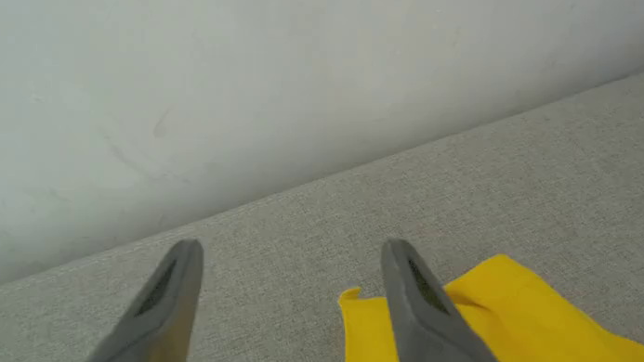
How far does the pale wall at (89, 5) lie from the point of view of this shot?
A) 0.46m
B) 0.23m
B
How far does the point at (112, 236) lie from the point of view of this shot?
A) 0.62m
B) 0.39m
B
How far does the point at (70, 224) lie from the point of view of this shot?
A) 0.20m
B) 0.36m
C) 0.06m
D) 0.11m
B
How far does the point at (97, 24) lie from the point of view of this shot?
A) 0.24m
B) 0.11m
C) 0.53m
A
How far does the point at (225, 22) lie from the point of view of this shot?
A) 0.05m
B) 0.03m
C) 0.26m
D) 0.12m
C
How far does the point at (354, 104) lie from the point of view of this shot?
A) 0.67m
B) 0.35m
B
